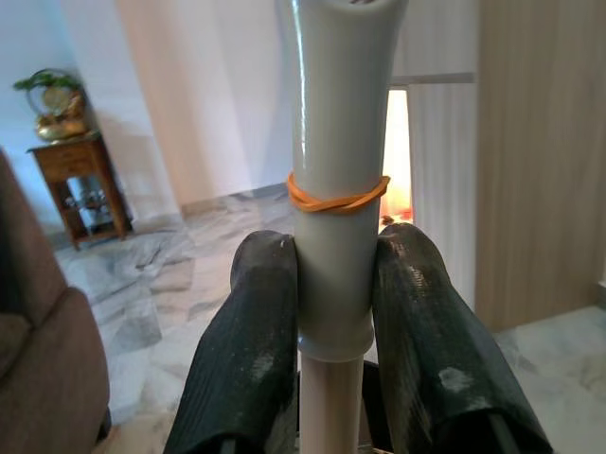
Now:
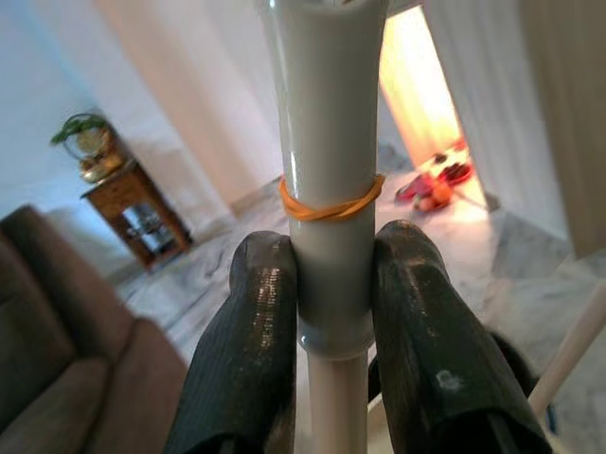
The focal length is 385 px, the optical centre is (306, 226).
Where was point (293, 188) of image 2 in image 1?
moved
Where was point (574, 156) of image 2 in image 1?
[493, 250]
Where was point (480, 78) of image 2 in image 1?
[438, 165]
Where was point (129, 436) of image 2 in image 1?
[29, 401]
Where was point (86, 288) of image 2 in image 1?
[30, 244]
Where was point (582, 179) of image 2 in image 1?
[495, 271]
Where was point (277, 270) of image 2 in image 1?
on the gripper
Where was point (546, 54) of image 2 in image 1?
[491, 164]
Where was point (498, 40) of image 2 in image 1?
[459, 140]
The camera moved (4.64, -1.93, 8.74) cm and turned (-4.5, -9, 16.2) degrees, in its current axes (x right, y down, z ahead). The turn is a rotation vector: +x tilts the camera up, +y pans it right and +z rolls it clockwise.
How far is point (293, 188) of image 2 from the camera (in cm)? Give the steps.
Same point in image 1: it moved, so can't triangulate
Depth by eye ~ 8.2 cm
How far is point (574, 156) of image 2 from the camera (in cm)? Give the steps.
Same point in image 1: (493, 250)
Lens distortion: small
Corrected for the turn = (493, 250) rotated by (4.5, 9, -16.2) degrees = (570, 153)
Shift in x = 570 - 574 = -4 px, too small to triangulate
Depth by eye ~ 95.8 cm
